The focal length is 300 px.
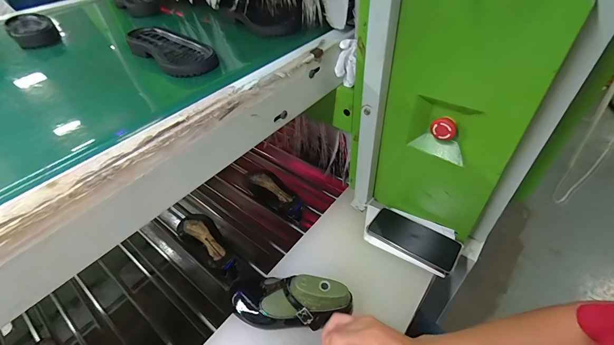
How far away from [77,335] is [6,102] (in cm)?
58.1

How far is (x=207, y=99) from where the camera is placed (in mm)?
370

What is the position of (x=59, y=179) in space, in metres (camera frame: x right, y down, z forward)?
(-0.229, 0.006, 0.275)

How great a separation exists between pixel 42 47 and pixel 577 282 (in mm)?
2040

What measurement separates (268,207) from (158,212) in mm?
386

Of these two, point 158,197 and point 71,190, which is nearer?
point 71,190

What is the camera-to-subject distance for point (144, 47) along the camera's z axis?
479 millimetres

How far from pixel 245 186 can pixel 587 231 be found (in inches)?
66.03

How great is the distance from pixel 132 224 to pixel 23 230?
10.3cm

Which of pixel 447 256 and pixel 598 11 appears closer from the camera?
pixel 598 11

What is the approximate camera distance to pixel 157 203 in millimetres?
353

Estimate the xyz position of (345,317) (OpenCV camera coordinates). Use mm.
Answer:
(52, 198, 406)

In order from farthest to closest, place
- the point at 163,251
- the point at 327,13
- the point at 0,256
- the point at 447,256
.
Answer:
the point at 163,251 → the point at 447,256 → the point at 327,13 → the point at 0,256

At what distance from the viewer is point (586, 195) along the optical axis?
1596mm

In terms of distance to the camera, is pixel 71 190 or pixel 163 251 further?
pixel 163 251

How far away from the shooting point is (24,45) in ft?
1.853

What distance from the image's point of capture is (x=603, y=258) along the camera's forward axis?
1399 millimetres

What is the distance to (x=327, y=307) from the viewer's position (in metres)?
0.438

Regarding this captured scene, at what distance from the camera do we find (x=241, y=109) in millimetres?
379

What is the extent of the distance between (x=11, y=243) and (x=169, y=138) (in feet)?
0.498

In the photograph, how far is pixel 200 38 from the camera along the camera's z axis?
29.84 inches

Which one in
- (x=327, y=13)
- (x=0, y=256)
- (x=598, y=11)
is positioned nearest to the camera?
(x=0, y=256)

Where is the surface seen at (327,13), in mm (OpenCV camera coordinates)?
(36, -272, 509)
